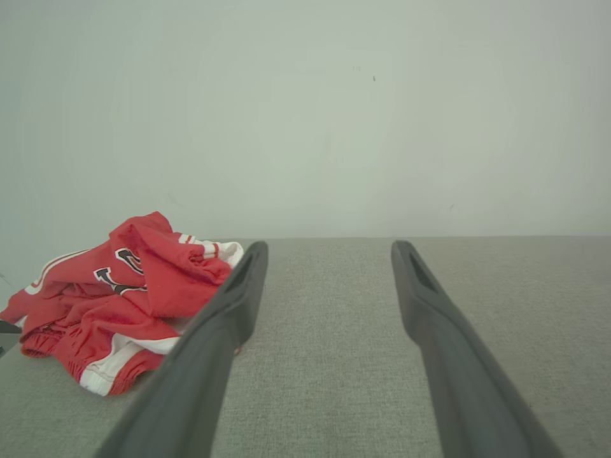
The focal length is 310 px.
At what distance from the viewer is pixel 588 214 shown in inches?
24.60

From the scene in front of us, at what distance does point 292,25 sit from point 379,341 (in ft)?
1.756

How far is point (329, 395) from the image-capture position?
224mm

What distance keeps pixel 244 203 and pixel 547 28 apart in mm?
651

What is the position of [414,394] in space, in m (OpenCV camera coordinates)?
(0.082, 0.125, 0.219)

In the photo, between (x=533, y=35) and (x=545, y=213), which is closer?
(x=533, y=35)

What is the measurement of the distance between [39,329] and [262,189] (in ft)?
1.388

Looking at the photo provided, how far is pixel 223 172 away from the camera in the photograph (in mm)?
628

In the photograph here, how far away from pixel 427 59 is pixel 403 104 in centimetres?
8.5

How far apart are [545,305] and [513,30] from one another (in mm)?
503

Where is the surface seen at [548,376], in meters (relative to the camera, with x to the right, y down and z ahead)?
(0.195, 0.119, 0.223)

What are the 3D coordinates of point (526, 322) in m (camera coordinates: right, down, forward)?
(0.216, 0.091, 0.278)

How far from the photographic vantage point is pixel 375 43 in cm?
54.0

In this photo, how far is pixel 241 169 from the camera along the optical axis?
0.625m

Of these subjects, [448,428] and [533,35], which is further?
[533,35]

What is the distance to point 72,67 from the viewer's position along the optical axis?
22.63 inches

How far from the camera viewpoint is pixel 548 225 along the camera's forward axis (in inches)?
25.11

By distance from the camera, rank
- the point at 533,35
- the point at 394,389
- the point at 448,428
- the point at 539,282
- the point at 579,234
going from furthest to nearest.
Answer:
the point at 579,234
the point at 533,35
the point at 539,282
the point at 394,389
the point at 448,428

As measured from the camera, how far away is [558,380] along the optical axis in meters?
0.220

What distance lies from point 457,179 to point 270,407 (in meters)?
0.569

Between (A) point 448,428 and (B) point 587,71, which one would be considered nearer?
(A) point 448,428

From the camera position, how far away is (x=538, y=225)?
0.639 m

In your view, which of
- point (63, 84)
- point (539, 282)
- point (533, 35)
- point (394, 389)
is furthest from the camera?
point (63, 84)
